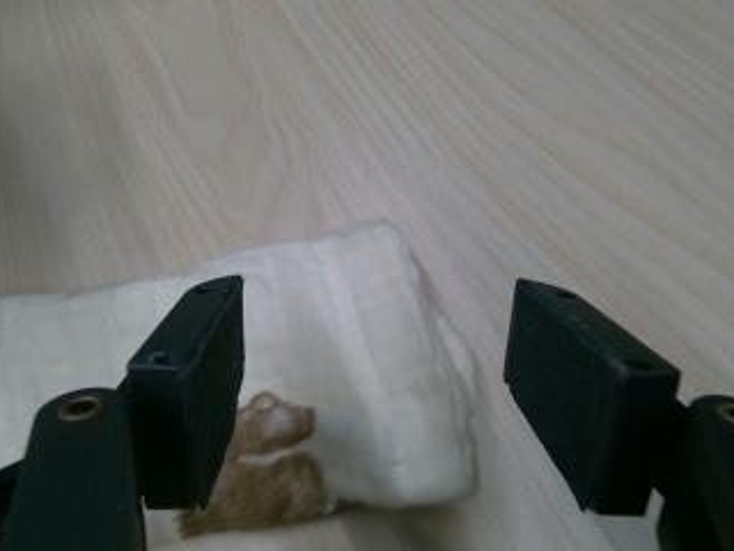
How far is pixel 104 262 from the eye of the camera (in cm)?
16.0

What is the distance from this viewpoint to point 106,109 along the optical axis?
0.648ft

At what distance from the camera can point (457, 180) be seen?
18.2 centimetres

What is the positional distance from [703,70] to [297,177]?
0.174 meters

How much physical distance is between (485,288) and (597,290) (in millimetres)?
35

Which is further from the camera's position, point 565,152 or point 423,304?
point 565,152

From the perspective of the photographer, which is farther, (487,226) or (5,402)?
(487,226)

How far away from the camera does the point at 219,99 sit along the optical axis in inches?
7.92

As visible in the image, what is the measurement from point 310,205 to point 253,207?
20 mm

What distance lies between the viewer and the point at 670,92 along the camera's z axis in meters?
0.208

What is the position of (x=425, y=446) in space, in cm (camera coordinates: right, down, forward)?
(1.5, 4.6, 13.5)

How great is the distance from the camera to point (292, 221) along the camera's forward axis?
0.171 meters

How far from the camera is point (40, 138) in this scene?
0.189 metres

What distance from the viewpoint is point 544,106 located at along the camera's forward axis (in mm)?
202

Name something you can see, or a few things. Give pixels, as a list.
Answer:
- cloth [358,345]

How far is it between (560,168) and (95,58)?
0.665 ft

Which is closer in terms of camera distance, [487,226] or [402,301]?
[402,301]

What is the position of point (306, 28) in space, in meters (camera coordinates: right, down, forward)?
(-0.028, -0.113, 0.226)
